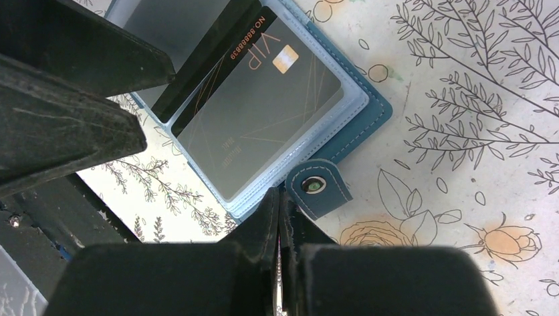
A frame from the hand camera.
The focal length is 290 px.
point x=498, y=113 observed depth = 114 mm
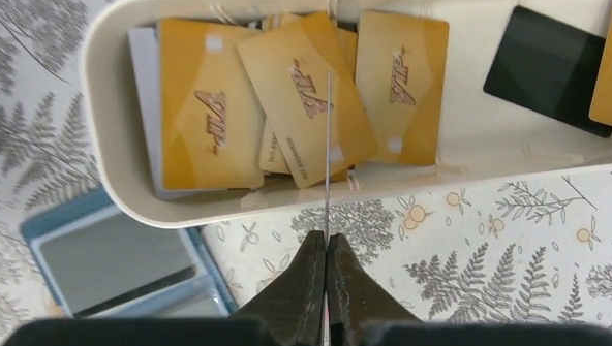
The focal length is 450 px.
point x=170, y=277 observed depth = 280 mm
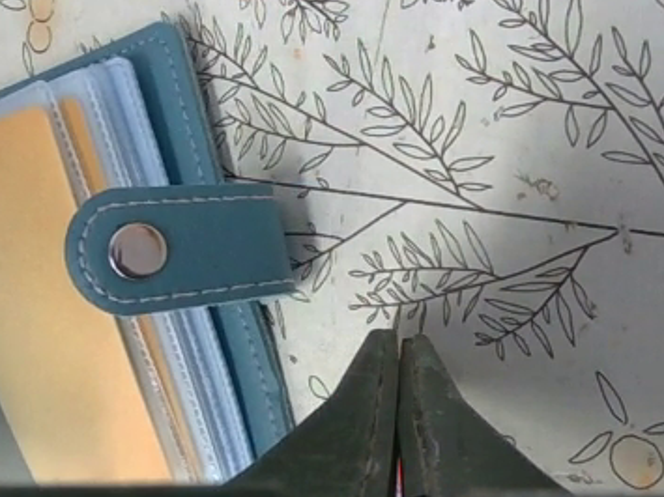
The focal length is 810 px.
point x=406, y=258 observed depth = 151 mm
